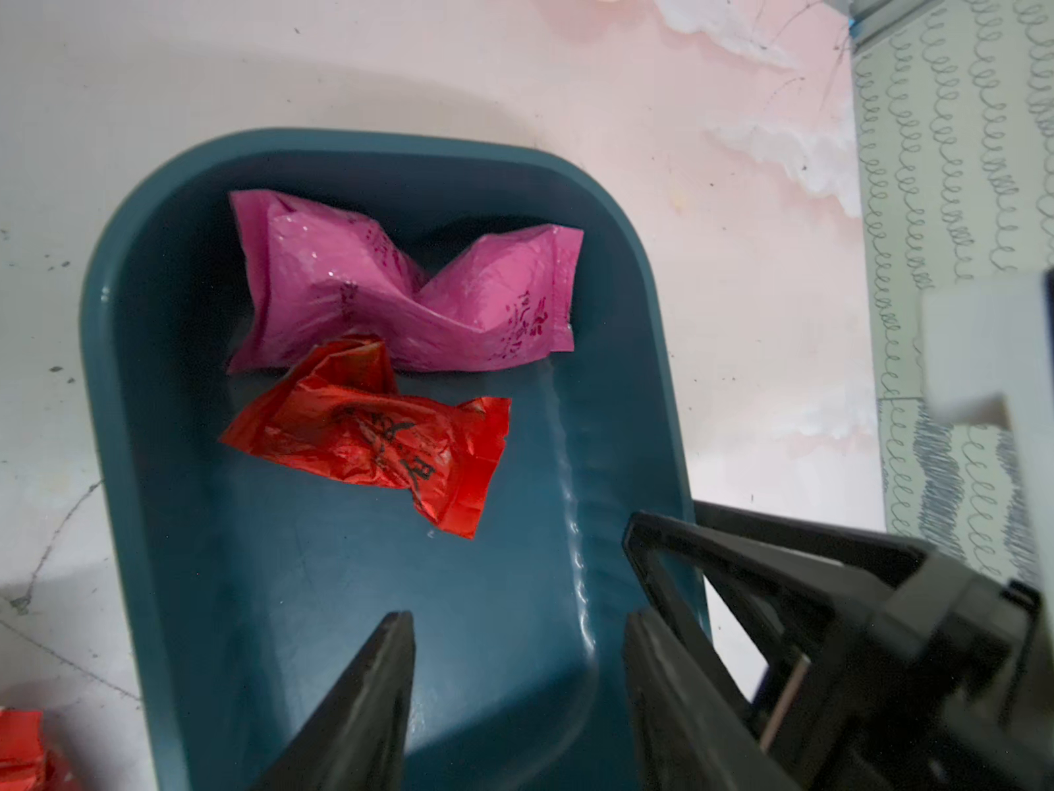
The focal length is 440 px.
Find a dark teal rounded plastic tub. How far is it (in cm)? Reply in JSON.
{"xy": [101, 383], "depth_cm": 9.5}
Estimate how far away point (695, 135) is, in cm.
28.0
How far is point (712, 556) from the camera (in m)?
0.144
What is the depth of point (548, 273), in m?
0.166
